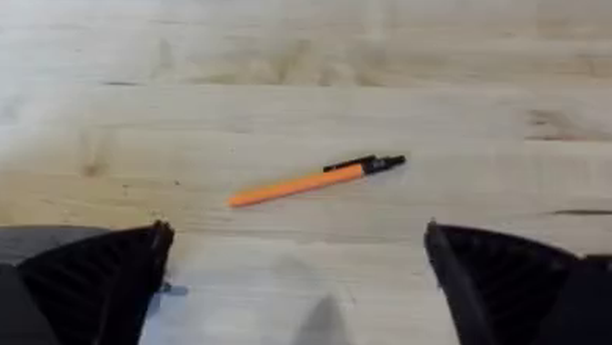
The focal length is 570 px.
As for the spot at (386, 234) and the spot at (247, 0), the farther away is the spot at (247, 0).
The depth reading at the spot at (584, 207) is 43.4 cm.
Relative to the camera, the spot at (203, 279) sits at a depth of 45.1 cm.
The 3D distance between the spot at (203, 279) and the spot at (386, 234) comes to 14.9 cm.
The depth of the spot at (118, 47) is 53.4 cm.
